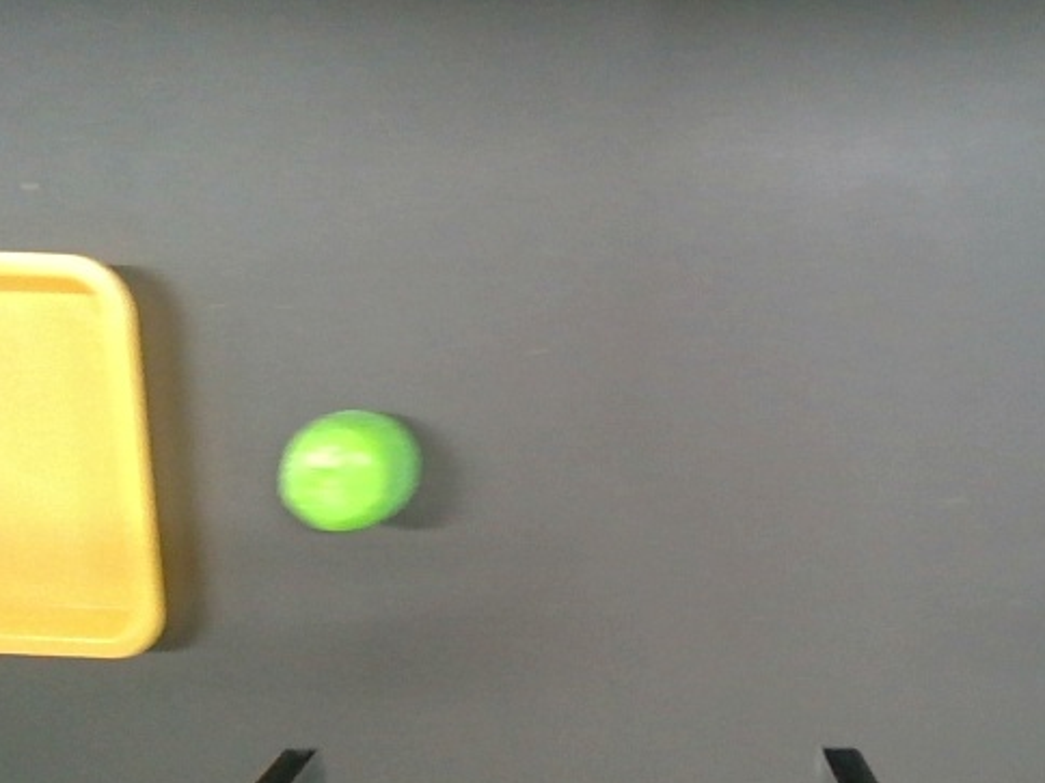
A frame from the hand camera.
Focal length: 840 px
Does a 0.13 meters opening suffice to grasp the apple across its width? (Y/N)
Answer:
Y.
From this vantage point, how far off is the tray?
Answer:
Maybe 0.560 meters.
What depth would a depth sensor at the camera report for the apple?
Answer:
Approximately 0.488 meters.
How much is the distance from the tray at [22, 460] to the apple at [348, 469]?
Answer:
approx 0.255 meters
